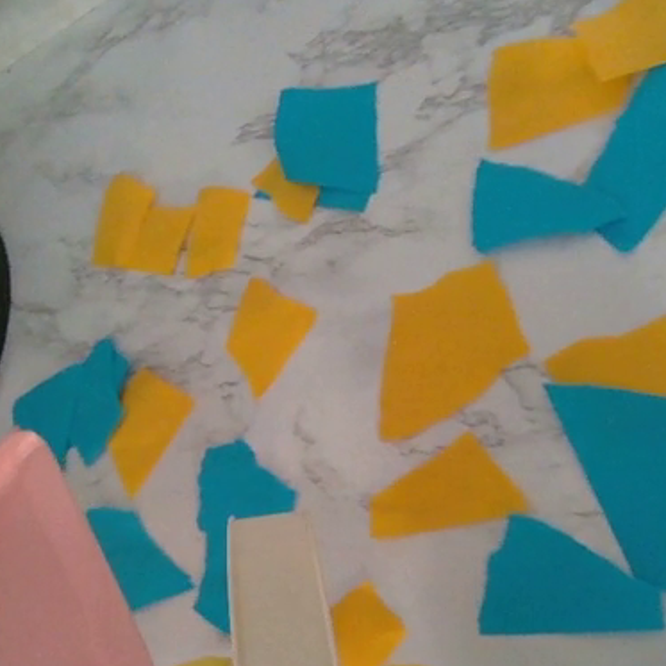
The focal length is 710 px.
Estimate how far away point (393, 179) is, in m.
0.336
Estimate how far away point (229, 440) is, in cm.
36.1
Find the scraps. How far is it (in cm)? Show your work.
Position in the image: (449, 347)
Opposite edges: (383, 375), (515, 317)
Size in pixels = sqrt((515 - 383)^2 + (375 - 317)^2) = 144 px
Real size ≈ 6.2 cm
Distance from the camera = focal length * real size / size in pixels = 710 * 6.2 / 144 = 30.6 cm
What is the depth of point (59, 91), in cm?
52.0
